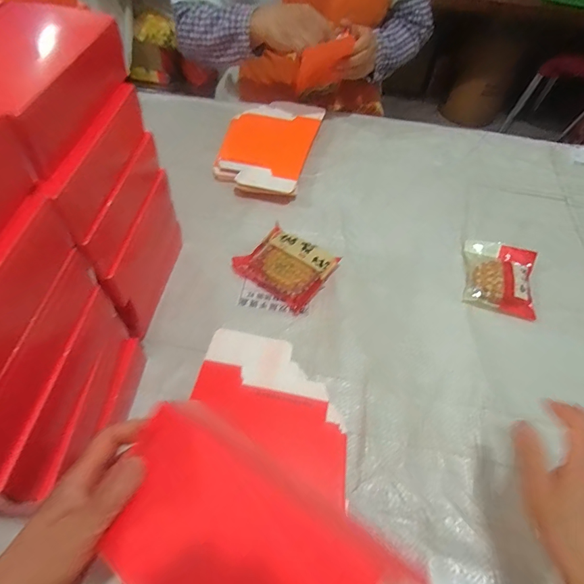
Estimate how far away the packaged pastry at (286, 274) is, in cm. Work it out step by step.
Edges: (233, 257), (307, 306)
Actual size ≈ 12.6 cm
Apparent size = √((307 - 233)² + (306 - 257)²) = 89 px
Focal length ≈ 390 px
Depth = focal length × actual size / apparent size = 390 × 12.6 / 89 = 55.2 cm
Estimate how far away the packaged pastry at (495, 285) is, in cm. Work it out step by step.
Edges: (500, 243), (500, 313)
Actual size ≈ 10.3 cm
Apparent size = 313 - 243 = 70 px
Depth = focal length × actual size / apparent size = 390 × 10.3 / 70 = 57.4 cm
